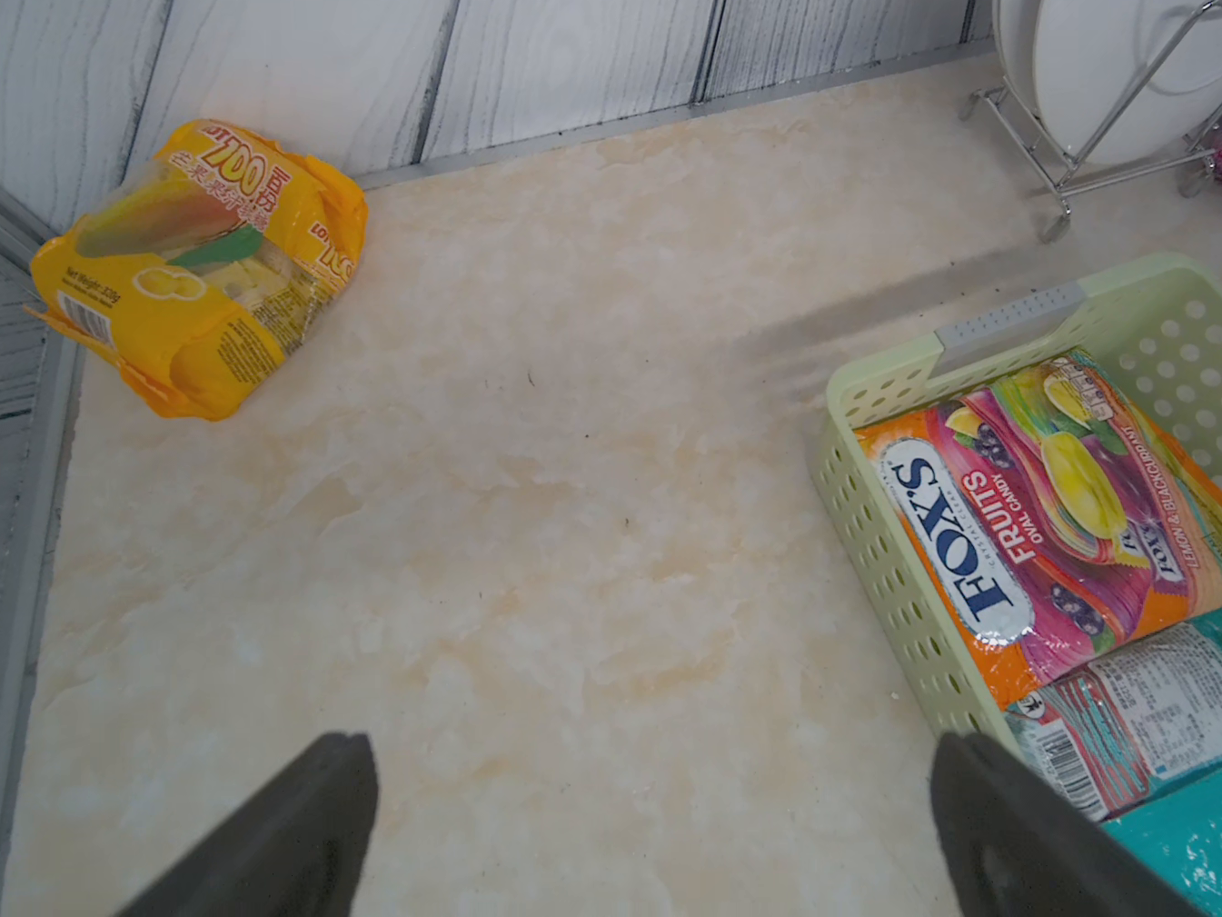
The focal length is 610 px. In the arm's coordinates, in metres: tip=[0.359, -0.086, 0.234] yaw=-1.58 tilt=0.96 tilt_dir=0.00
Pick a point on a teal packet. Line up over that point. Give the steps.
Teal packet: at (1191, 695)
Going straight down, the gripper lands at: (643, 753)
Offset right in the picture ≈ 0.243 m
Offset up in the picture ≈ 0.020 m
Picture right, in the arm's axes = (cos(yaw), sin(yaw)) = (cos(-1.58), sin(-1.58)) = (-0.009, -1.000)
Picture up, in the arm's axes = (-sin(yaw), cos(yaw)) = (1.000, -0.009)
Move = offset right × picture right + offset up × picture up = 0.243 × (-0.009, -1.000) + 0.020 × (1.000, -0.009) = (0.018, -0.243) m
Goal = tip + move = (0.359, -0.086) + (0.018, -0.243) = (0.377, -0.329) m
Length of the move = √(0.018² + (-0.243)²) = 0.244 m
Lined up before the move (within 0.02 m)? 0.244 ≥ 0.02, so no
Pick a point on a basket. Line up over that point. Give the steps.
Basket: at (1167, 339)
Going straight down, the gripper lands at: (643, 753)
Offset right in the picture ≈ 0.276 m
Offset up in the picture ≈ 0.179 m
Picture right, in the arm's axes = (cos(yaw), sin(yaw)) = (cos(-1.58), sin(-1.58)) = (-0.009, -1.000)
Picture up, in the arm's axes = (-sin(yaw), cos(yaw)) = (1.000, -0.009)
Move = offset right × picture right + offset up × picture up = 0.276 × (-0.009, -1.000) + 0.179 × (1.000, -0.009) = (0.177, -0.278) m
Goal = tip + move = (0.359, -0.086) + (0.177, -0.278) = (0.536, -0.364) m
Length of the move = √(0.177² + (-0.278)²) = 0.330 m
Lined up before the move (within 0.02 m)? 0.330 ≥ 0.02, so no
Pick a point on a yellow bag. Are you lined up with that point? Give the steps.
Yellow bag: at (192, 278)
Going straight down, the gripper lands at: (643, 753)
Offset right in the picture ≈ -0.260 m
Offset up in the picture ≈ 0.228 m
Picture right, in the arm's axes = (cos(yaw), sin(yaw)) = (cos(-1.58), sin(-1.58)) = (-0.009, -1.000)
Picture up, in the arm's axes = (-sin(yaw), cos(yaw)) = (1.000, -0.009)
Move = offset right × picture right + offset up × picture up = -0.260 × (-0.009, -1.000) + 0.228 × (1.000, -0.009) = (0.230, 0.258) m
Goal = tip + move = (0.359, -0.086) + (0.230, 0.258) = (0.589, 0.172) m
Length of the move = √(0.230² + 0.258²) = 0.346 m
Lined up (within 0.02 m)? 0.346 ≥ 0.02, so no
